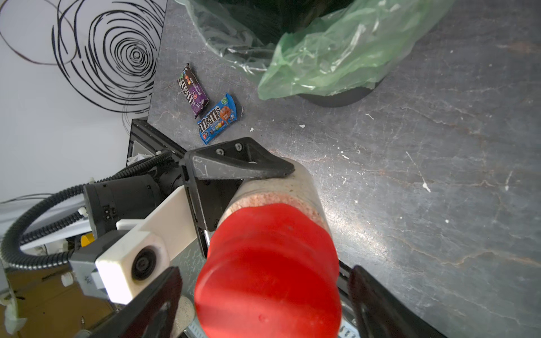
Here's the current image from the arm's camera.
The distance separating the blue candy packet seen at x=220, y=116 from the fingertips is 39.9 cm.
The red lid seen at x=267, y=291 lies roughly 2.5 cm from the fingertips.
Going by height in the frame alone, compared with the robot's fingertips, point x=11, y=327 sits lower.
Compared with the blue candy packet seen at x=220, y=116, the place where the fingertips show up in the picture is lower.
